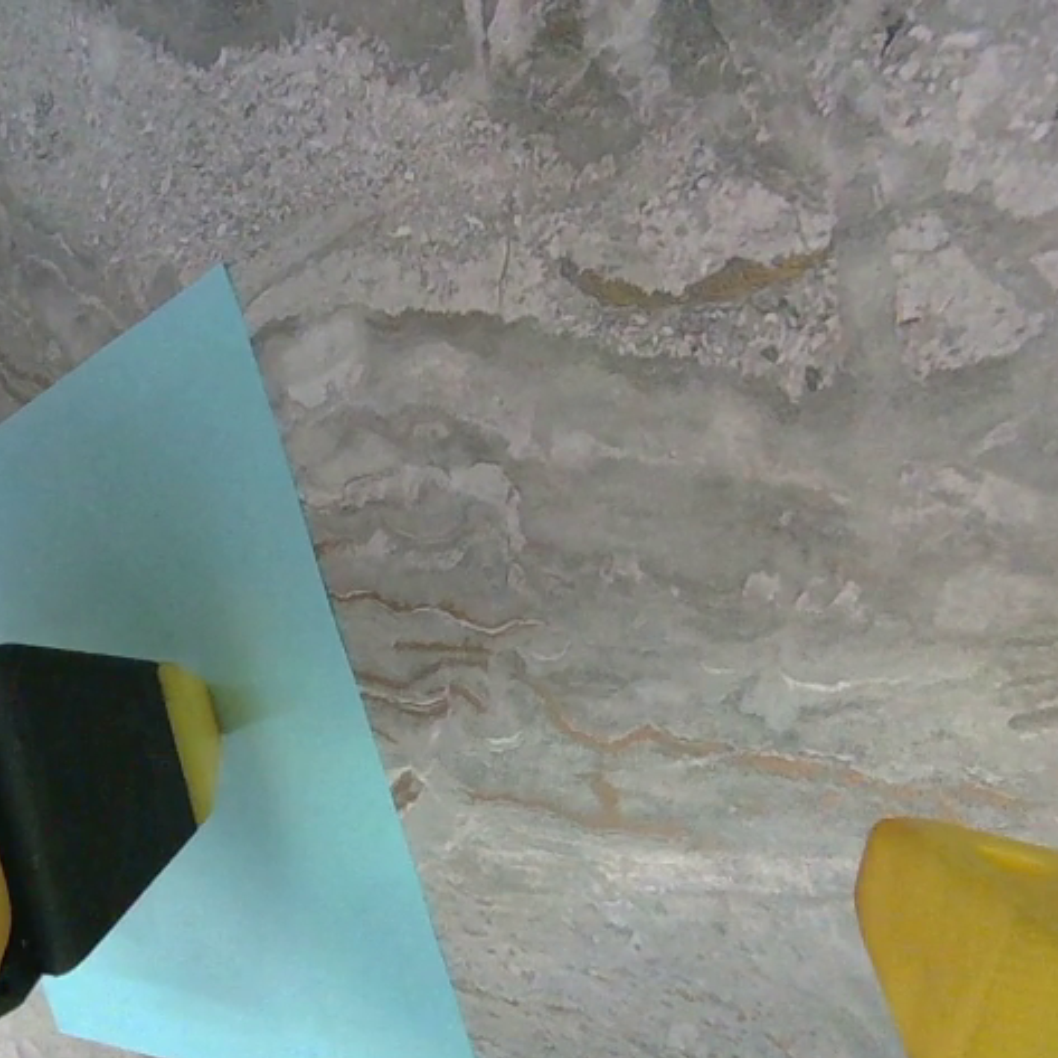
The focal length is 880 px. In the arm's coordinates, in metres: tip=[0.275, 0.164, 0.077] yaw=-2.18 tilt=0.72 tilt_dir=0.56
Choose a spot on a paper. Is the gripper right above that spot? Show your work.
Paper: at (124, 520)
Spot straight below the gripper: (673, 698)
Offset right in the picture ≈ -0.146 m
Offset up in the picture ≈ 0.017 m
Picture right, in the arm's axes = (cos(yaw), sin(yaw)) = (cos(-2.18), sin(-2.18)) = (-0.572, -0.820)
Picture up, in the arm's axes = (-sin(yaw), cos(yaw)) = (0.820, -0.572)
Move = offset right · picture right + offset up · picture up = -0.146 · (-0.572, -0.820) + 0.017 · (0.820, -0.572) = (0.097, 0.110) m
New position = tip + move = (0.275, 0.164) + (0.097, 0.110) = (0.372, 0.274) m
Length of the move = √(0.097² + 0.110²) = 0.147 m
Lined up (within 0.02 m)? 0.147 ≥ 0.02, so no
